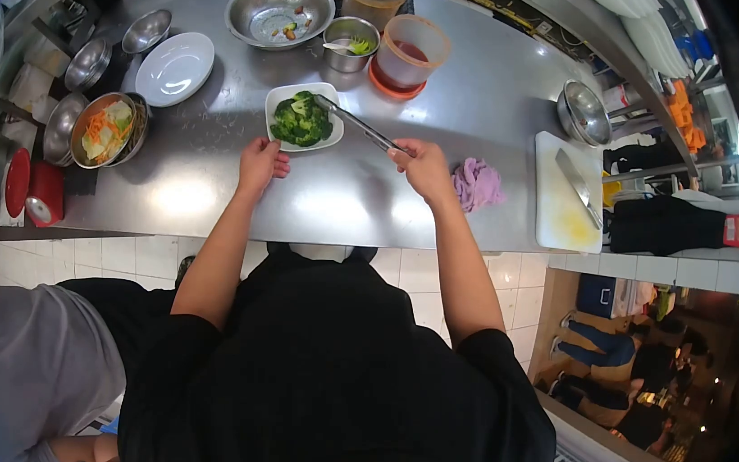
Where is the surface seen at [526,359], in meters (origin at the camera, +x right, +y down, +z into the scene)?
(1.330, 1.061, 1.860)

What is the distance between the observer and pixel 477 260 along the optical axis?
1.304 feet

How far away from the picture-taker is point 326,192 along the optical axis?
1.885 ft

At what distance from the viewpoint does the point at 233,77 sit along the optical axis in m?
0.505

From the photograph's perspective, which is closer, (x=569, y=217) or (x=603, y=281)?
(x=569, y=217)

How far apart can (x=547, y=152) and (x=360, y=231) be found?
61.5 centimetres

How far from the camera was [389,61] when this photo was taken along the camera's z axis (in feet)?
1.744

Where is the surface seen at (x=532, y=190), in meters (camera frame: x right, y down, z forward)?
(0.470, -0.118, 0.693)

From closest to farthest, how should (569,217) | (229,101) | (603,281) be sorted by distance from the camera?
(229,101) → (569,217) → (603,281)

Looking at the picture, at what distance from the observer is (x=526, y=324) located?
1847 mm

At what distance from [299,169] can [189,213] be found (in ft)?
0.822

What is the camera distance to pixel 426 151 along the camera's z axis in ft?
1.316

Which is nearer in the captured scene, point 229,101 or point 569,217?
point 229,101

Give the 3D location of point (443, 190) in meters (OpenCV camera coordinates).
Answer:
(0.108, -0.058, 0.390)

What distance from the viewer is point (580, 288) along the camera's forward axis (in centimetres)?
217.6

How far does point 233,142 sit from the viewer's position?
0.505 m

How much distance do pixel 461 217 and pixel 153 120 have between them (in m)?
0.669

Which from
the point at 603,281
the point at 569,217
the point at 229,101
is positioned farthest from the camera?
the point at 603,281

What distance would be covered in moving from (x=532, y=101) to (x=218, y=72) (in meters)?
0.938

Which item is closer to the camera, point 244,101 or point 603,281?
point 244,101

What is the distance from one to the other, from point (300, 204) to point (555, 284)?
231.4cm

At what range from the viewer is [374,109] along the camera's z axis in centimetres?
69.2

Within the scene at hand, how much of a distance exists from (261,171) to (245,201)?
60mm
